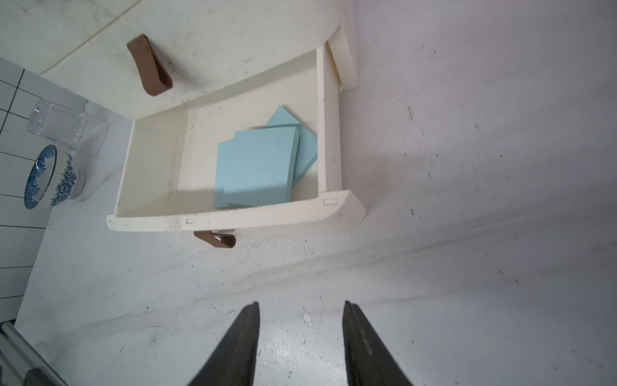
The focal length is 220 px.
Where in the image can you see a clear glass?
(57,121)

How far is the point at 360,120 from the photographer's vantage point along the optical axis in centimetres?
22.0

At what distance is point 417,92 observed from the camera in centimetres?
20.2

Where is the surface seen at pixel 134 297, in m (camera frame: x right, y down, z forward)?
(-0.233, 0.136, 0.304)

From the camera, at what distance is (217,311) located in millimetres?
242

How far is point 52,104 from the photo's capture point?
1.304 ft

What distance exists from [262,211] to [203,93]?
132mm

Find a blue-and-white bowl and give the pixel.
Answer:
(50,177)

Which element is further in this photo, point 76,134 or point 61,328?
point 76,134

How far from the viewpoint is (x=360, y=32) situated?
244mm

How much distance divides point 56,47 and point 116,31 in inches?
2.31

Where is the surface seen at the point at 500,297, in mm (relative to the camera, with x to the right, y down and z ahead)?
(138, 67, 148)

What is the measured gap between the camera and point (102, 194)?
1.336 feet

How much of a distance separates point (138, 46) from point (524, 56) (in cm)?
29.8

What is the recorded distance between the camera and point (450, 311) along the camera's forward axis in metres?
0.157

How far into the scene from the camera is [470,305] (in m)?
0.153

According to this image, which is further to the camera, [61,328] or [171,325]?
[61,328]

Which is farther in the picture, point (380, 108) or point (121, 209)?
point (121, 209)

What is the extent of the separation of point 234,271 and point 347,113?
0.204 m
